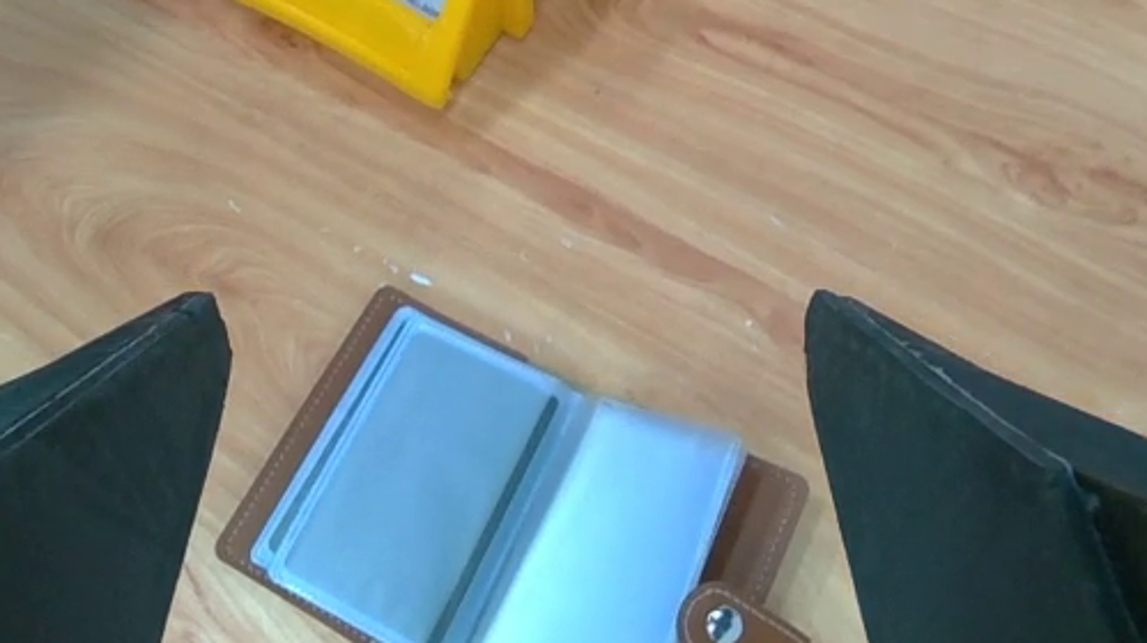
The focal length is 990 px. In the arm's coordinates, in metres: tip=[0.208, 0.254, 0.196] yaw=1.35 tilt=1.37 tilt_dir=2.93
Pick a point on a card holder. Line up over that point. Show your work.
Card holder: at (529, 533)
Going straight down, the gripper lands at: (543, 531)
Error right in the picture ≈ -0.005 m
Error up in the picture ≈ 0.000 m
Picture right, in the arm's axes = (cos(yaw), sin(yaw)) = (cos(1.35), sin(1.35)) = (0.219, 0.976)
Picture up, in the arm's axes = (-sin(yaw), cos(yaw)) = (-0.976, 0.219)
Move = error right · picture right + error up · picture up = -0.005 · (0.219, 0.976) + 0.000 · (-0.976, 0.219) = (-0.001, -0.005) m
Goal = tip + move = (0.208, 0.254) + (-0.001, -0.005) = (0.207, 0.249) m
Length of the move = √((-0.001)² + (-0.005)²) = 0.005 m
Lined up already (within 0.02 m)? 0.005 < 0.02, so yes
